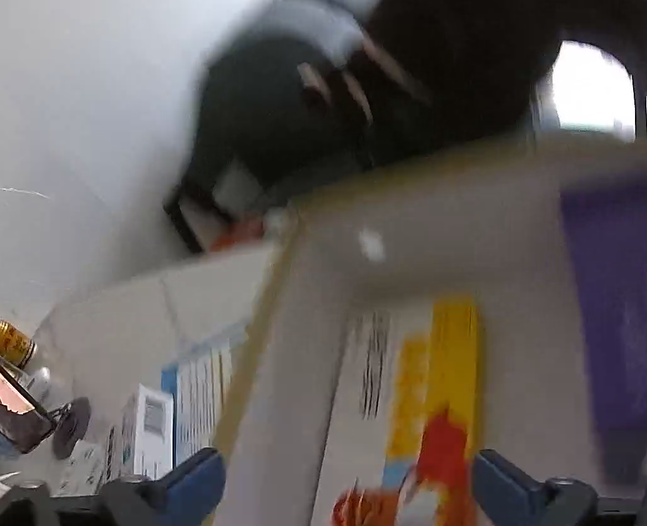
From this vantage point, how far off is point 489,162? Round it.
0.26 m or so.
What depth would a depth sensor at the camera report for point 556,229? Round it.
The depth is 0.28 m.
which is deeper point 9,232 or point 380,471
Point 9,232, by depth.
